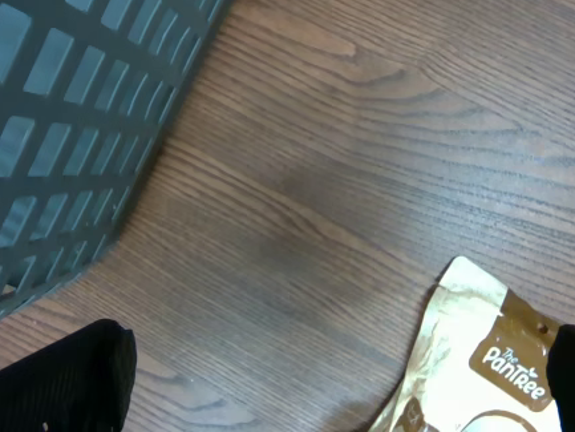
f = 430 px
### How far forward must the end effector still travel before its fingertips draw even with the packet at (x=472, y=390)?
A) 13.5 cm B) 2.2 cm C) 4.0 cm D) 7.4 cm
A

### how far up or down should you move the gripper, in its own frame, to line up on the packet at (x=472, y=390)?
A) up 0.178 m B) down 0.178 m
B

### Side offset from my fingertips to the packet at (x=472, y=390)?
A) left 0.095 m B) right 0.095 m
B

